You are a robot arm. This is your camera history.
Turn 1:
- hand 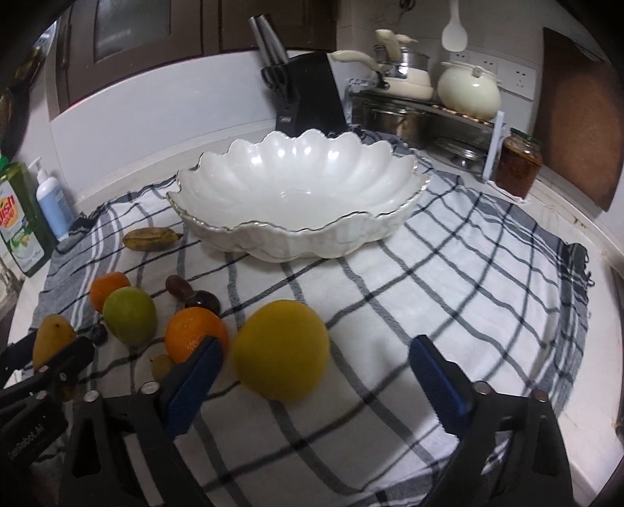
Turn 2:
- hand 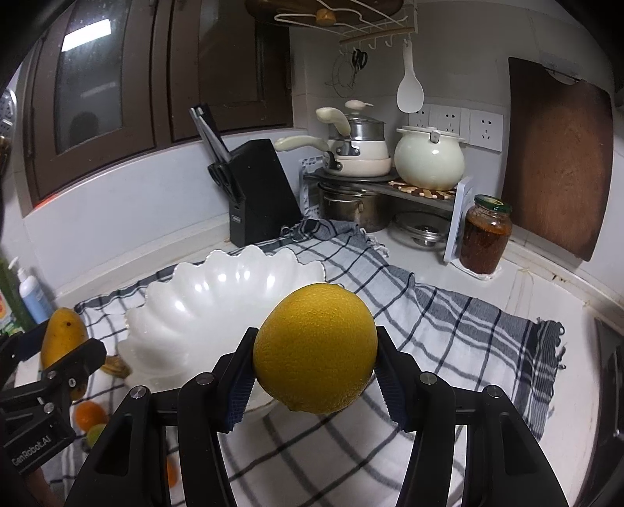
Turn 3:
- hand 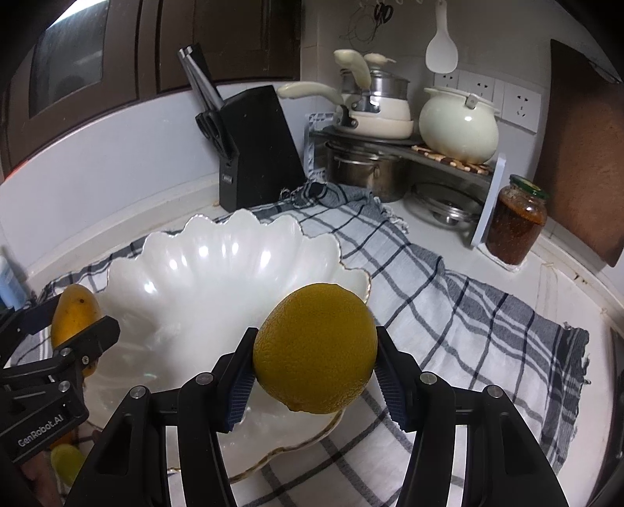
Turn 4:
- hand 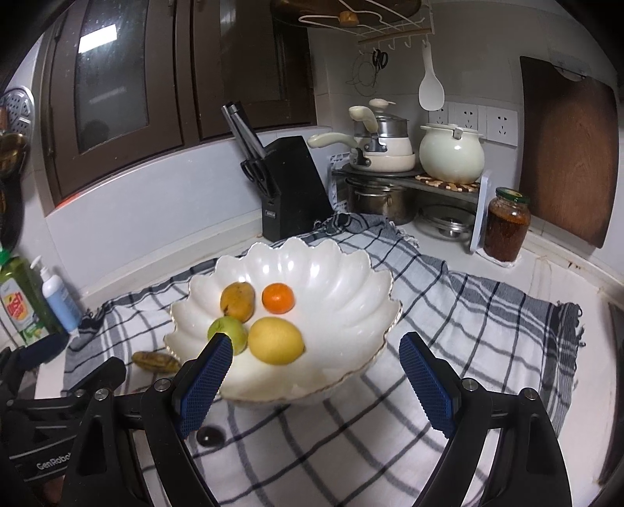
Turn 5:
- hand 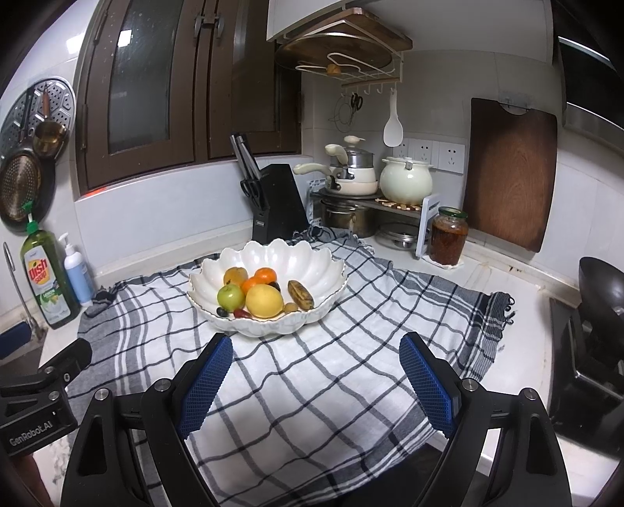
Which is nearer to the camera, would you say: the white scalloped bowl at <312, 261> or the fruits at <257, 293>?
The fruits, it seems.
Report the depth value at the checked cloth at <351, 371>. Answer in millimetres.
I'd say 304mm.
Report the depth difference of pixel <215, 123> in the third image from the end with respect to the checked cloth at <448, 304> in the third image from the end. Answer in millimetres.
My estimate is 43mm.
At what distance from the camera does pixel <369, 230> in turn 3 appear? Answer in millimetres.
Roughly 367mm.
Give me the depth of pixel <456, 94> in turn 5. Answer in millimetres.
478mm or so.
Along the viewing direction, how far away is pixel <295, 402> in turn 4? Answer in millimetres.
That's 171mm.
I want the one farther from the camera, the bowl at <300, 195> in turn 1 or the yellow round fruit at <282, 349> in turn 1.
Looks like the bowl.
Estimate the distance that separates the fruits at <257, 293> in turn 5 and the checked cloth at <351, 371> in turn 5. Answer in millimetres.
Roughly 187mm.
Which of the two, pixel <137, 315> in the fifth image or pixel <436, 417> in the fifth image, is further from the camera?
Pixel <137, 315> in the fifth image, by depth.
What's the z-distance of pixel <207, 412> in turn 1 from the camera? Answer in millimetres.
Its depth is about 125mm.
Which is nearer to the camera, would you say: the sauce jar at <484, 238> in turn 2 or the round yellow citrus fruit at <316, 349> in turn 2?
Should be the round yellow citrus fruit.
